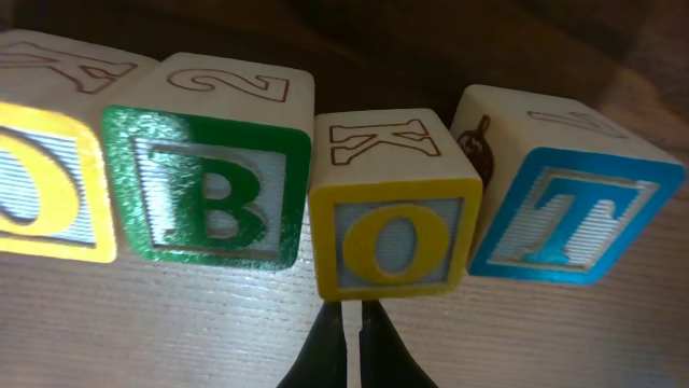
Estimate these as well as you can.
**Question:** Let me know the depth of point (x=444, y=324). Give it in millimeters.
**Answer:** 131 millimeters.

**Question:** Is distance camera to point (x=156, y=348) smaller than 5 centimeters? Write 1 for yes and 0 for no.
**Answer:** 0

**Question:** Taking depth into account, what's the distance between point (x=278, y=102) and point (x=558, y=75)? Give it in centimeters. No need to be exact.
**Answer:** 6 centimeters.

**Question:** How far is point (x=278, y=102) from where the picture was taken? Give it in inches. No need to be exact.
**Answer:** 2 inches.

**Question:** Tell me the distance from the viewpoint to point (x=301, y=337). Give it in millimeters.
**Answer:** 131 millimeters.

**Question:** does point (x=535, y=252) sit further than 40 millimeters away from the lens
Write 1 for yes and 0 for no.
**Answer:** 1

